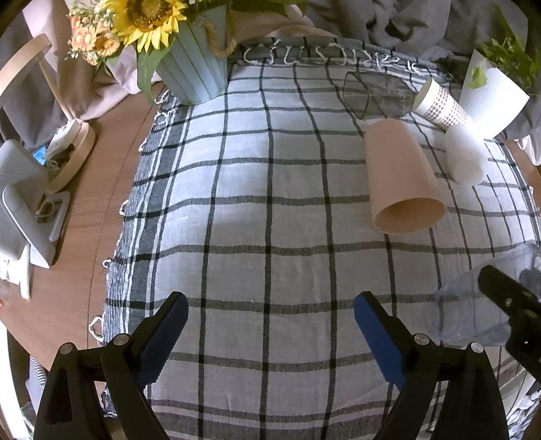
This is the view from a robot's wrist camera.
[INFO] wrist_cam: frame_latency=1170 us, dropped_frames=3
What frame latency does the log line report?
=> The log line reports a frame latency of 1170 us.
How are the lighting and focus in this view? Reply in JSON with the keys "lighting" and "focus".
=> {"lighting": "bright and fairly even", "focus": "mostly sharp"}
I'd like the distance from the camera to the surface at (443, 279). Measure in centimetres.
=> 17.7 cm.
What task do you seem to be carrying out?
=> The task isn't clear, but it may involve picking up or arranging the cups lying on the table.
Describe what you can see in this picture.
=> A black two-fingered gripper reaches over a table covered with a white and dark checked cloth, with several cups lying on their sides at the right and a sunflower in a blue-grey pot at the top left.
